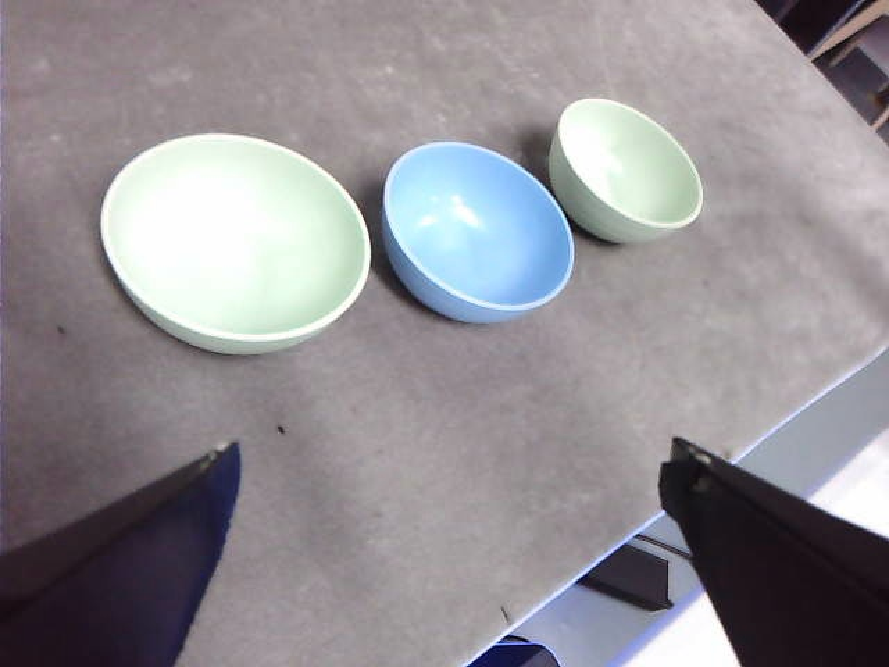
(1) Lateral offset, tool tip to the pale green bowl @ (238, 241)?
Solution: Left 13.4 cm.
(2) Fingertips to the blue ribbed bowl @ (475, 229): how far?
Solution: 35.8 cm.
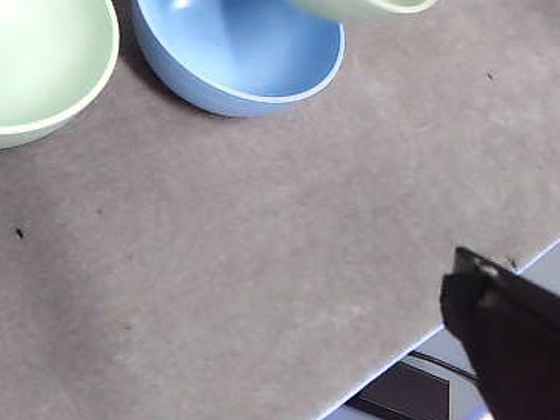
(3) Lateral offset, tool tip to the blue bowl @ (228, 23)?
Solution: Right 0.9 cm.
